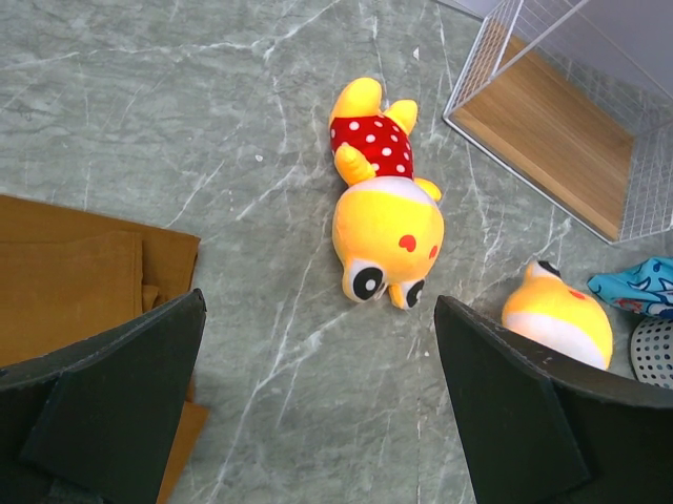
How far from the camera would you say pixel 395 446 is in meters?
0.386

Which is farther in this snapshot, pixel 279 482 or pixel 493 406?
pixel 279 482

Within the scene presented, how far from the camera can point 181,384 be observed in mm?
129

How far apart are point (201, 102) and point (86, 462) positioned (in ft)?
1.194

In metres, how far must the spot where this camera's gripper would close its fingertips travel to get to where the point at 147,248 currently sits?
0.214

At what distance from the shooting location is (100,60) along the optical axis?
1.174 ft

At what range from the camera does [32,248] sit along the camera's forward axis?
27.2cm

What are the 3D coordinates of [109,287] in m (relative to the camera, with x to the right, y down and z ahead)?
(-0.146, 0.021, 0.265)

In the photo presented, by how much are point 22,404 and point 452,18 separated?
0.617 meters

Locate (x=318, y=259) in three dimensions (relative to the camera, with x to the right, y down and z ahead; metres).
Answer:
(-0.016, 0.005, 0.396)

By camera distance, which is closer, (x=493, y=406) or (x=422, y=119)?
(x=493, y=406)

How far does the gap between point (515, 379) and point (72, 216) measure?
33.5cm

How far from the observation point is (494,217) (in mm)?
493

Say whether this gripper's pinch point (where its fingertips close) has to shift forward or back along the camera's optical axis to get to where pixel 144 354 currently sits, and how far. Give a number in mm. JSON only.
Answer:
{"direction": "back", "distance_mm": 46}

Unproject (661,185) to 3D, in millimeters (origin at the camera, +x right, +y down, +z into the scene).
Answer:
(459, -97, 571)

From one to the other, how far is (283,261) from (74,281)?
0.170m

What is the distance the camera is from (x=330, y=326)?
0.387 m

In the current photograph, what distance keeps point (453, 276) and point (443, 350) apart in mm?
328

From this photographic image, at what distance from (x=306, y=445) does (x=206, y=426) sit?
87 millimetres

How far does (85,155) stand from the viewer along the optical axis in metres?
0.337

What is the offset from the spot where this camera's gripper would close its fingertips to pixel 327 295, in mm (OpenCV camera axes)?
(-1, 21, 242)

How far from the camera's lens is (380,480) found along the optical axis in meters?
0.374

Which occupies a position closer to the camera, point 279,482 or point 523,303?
point 279,482

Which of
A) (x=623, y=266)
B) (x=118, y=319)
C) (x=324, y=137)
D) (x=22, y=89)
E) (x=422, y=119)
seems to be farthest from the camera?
(x=623, y=266)

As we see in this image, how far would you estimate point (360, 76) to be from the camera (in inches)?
18.16

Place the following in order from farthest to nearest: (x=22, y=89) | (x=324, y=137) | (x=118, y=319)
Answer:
1. (x=324, y=137)
2. (x=22, y=89)
3. (x=118, y=319)

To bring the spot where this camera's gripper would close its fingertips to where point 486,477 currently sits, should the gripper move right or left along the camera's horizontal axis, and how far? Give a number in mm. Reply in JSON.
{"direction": "right", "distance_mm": 42}
